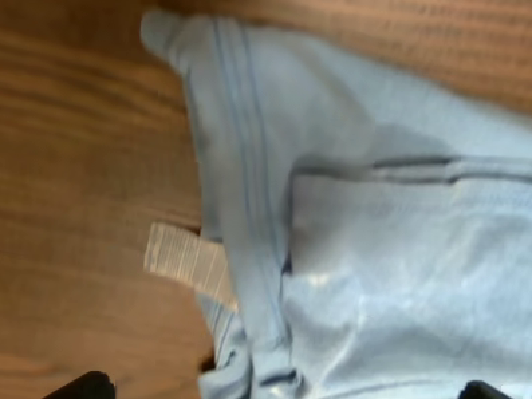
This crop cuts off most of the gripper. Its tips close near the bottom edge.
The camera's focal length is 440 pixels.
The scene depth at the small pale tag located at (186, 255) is twenty centimetres.
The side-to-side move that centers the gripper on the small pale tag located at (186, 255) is five centimetres to the left.
